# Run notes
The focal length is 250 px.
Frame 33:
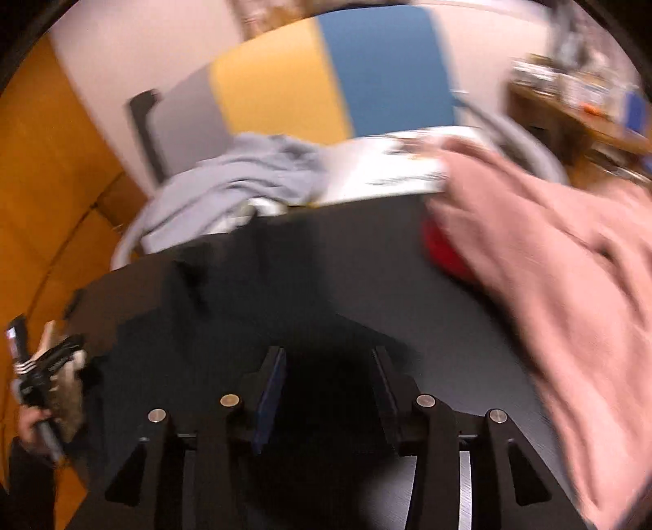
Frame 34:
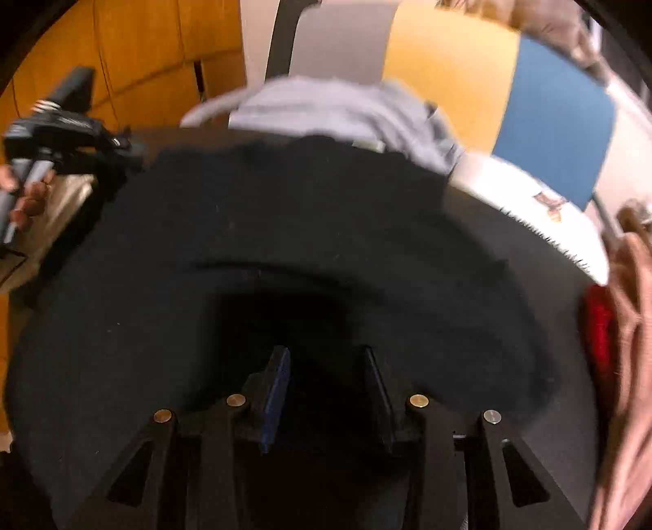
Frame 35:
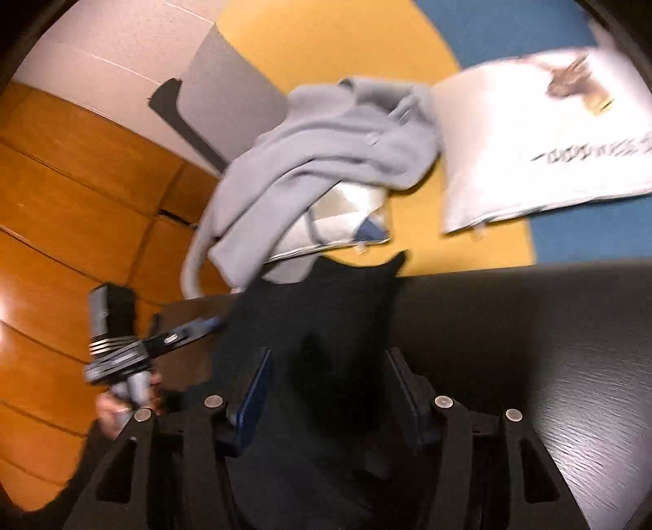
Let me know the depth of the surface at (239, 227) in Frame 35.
484 millimeters
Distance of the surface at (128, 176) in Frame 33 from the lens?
1051 millimeters
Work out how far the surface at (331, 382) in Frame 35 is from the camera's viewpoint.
145 millimeters
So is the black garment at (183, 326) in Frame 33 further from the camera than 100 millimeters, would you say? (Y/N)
Y
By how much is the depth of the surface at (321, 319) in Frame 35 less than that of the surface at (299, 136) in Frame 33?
466 millimeters
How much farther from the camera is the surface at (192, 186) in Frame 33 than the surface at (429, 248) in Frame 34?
440 millimeters
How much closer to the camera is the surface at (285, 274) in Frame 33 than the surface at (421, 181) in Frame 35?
59 millimeters
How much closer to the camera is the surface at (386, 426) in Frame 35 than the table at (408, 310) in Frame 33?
104 millimeters
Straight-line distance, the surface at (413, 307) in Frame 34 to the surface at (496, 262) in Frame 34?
106 millimeters
